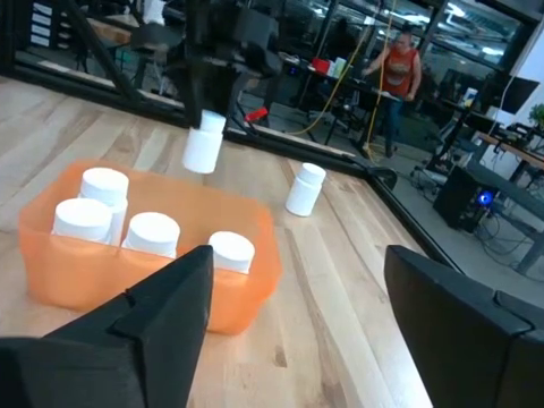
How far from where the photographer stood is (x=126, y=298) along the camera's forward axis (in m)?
0.072

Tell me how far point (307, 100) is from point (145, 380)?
429.2 cm

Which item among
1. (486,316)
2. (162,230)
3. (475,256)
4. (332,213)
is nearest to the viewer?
(486,316)

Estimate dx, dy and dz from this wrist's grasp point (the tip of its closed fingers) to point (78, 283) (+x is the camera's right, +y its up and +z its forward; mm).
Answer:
(-141, -36, 140)

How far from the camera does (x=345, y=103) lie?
4128 millimetres

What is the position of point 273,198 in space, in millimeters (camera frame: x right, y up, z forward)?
(3, 8, 562)

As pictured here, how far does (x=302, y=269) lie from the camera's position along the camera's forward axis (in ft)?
1.373

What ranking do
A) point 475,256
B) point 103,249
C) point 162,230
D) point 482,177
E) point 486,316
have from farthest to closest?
point 482,177 > point 475,256 > point 162,230 > point 103,249 > point 486,316

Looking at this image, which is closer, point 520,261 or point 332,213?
point 332,213

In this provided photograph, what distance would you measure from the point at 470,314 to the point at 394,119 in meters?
4.340

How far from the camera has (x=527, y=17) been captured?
404.9 cm

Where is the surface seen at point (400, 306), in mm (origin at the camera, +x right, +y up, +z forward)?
(34, -27, 96)

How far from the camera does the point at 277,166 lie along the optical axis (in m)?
0.695

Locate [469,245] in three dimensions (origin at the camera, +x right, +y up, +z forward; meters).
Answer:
(1.623, -0.339, 3.018)

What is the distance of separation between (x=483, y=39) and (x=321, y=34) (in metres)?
1.957

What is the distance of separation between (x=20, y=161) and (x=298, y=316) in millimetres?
354

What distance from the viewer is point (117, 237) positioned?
0.965 ft

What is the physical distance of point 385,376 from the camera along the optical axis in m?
0.315

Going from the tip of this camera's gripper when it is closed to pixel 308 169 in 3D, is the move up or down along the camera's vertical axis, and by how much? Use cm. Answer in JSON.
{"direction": "up", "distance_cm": 6.7}

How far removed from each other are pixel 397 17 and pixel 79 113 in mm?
4443

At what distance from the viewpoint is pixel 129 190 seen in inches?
13.48

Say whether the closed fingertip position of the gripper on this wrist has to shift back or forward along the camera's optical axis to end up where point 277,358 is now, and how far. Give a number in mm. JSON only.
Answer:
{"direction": "forward", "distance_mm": 184}

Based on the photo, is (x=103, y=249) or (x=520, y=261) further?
(x=520, y=261)

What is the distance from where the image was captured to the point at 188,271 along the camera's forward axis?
86mm

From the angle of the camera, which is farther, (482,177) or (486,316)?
(482,177)

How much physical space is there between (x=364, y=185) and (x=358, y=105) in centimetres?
359.6

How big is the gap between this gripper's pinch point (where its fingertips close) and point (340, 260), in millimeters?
366
